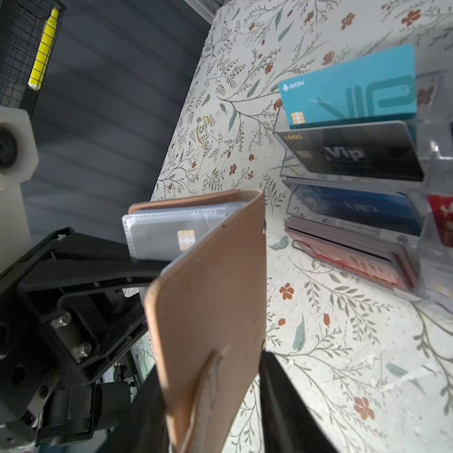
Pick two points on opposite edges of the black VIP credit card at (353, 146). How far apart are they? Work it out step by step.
Physical size ≈ 8.5 cm
Opposite edges: (283, 142), (415, 151)
Size in pixels = √((415 − 283)² + (151 − 142)²) = 132 px
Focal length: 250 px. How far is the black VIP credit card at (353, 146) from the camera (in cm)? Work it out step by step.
Distance = focal length × physical size ÷ size in pixels = 250 × 8.5 ÷ 132 = 16.1 cm
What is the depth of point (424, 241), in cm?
15.1
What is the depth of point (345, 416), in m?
0.198
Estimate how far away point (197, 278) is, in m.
0.076
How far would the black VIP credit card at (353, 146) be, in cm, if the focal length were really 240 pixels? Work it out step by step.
Distance = focal length × physical size ÷ size in pixels = 240 × 8.5 ÷ 132 = 15.5 cm
